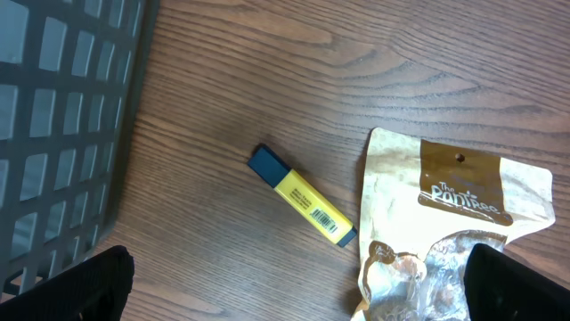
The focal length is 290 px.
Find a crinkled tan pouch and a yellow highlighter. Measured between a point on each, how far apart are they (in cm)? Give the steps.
Crinkled tan pouch: at (454, 197), depth ≈ 22.5 cm
Yellow highlighter: at (268, 165), depth ≈ 25.2 cm
Offset across the image ≈ 15.0 cm
Depth offset = 25.2 - 22.5 = 2.7 cm
Total distance = √(offset across the image² + depth offset²) = √(15.0² + 2.7²) = 15.2 cm
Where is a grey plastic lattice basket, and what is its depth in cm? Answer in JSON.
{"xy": [76, 41], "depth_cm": 16.0}
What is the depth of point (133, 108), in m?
0.265
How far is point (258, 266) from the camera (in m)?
0.284
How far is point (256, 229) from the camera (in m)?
0.279
